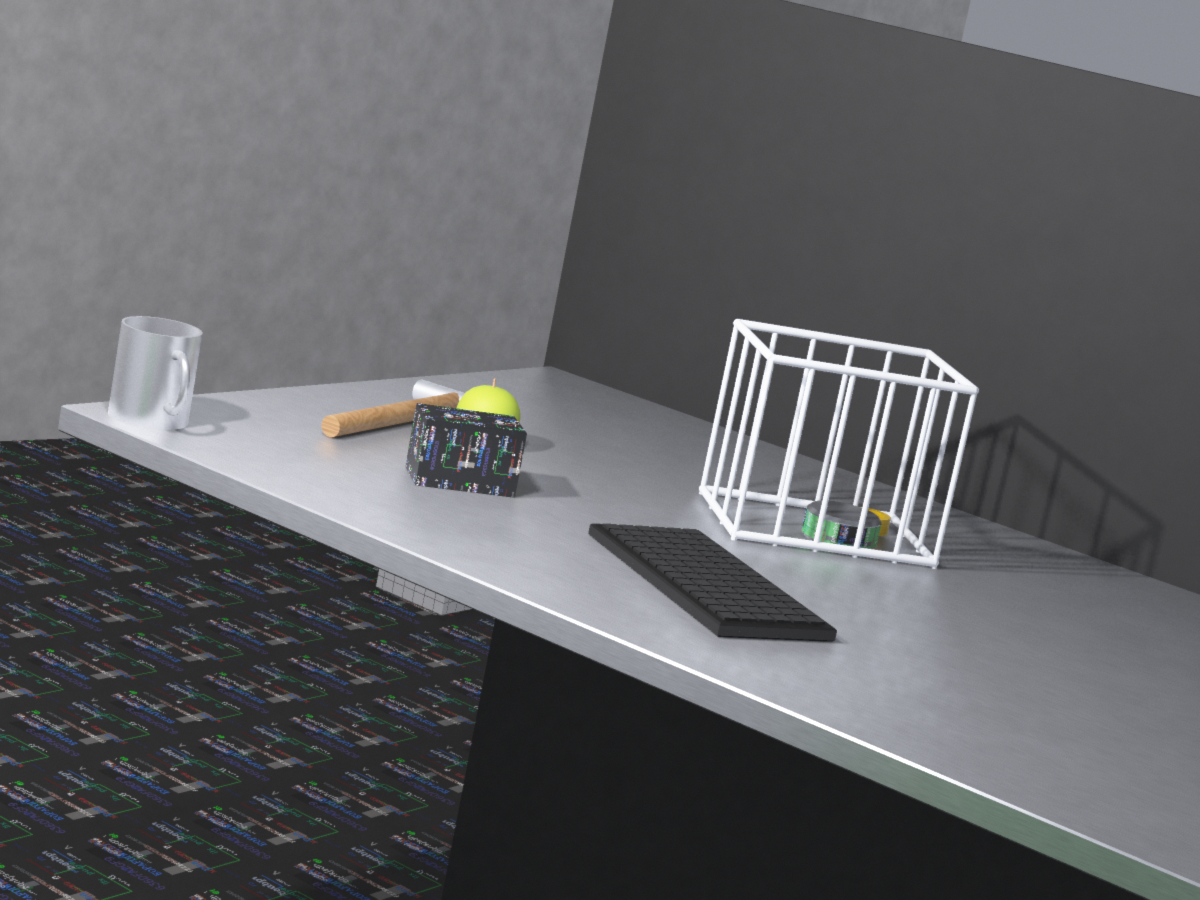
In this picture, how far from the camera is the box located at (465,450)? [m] It's roughly 2.69 m from the lens.
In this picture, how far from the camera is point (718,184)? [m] It's roughly 3.24 m from the lens.
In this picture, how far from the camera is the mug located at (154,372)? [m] It's roughly 2.69 m from the lens.
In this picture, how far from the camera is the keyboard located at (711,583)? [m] It's roughly 2.48 m from the lens.
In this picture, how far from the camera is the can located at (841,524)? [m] It's roughly 2.76 m from the lens.
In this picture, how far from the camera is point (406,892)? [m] It's roughly 3.67 m from the lens.
